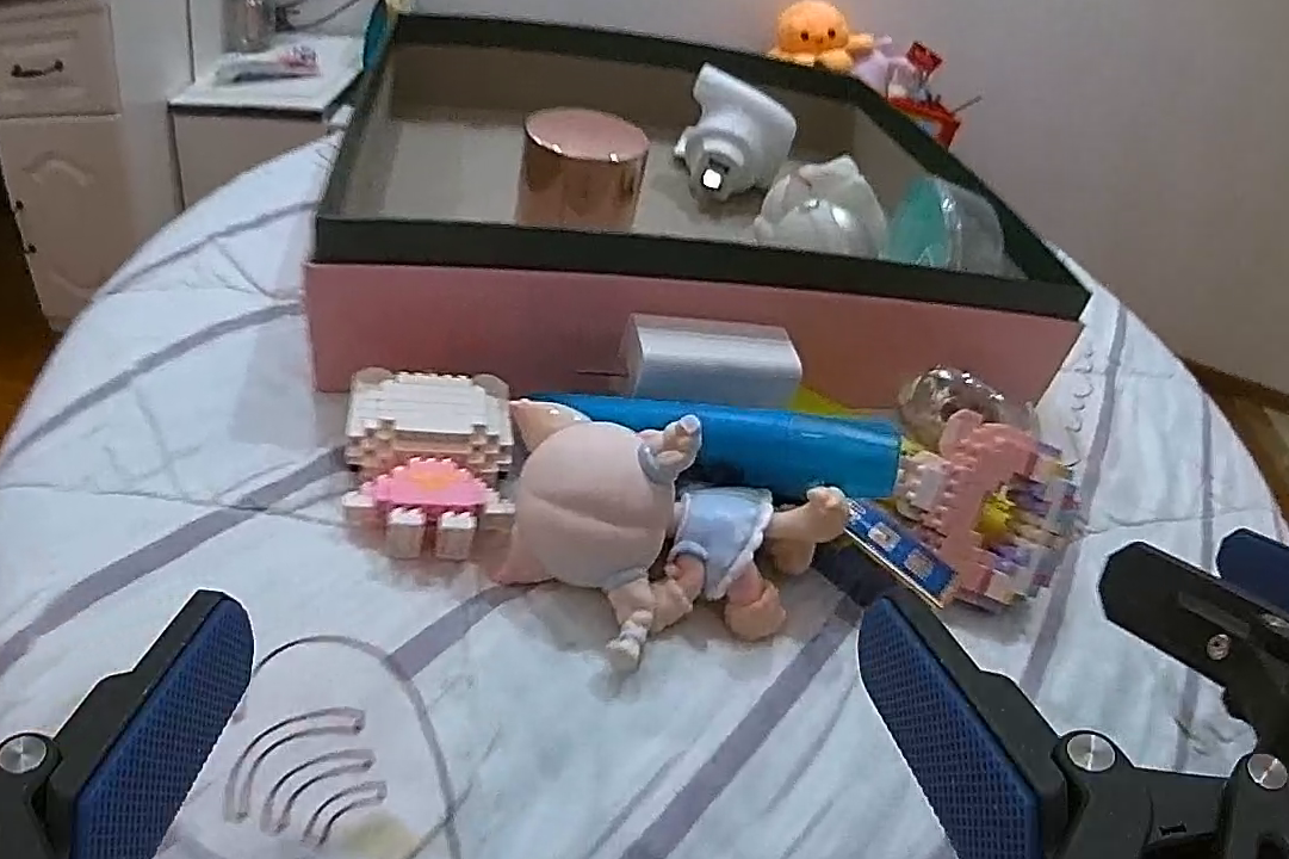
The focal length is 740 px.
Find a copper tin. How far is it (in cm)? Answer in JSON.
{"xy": [581, 167], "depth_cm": 24.1}
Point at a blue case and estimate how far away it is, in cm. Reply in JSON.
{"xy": [757, 442], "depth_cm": 17.4}
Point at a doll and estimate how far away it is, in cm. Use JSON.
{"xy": [602, 525], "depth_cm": 16.1}
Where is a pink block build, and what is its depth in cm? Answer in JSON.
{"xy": [423, 465], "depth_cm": 17.6}
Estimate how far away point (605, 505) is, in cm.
16.1
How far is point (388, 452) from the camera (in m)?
0.179
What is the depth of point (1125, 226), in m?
1.433
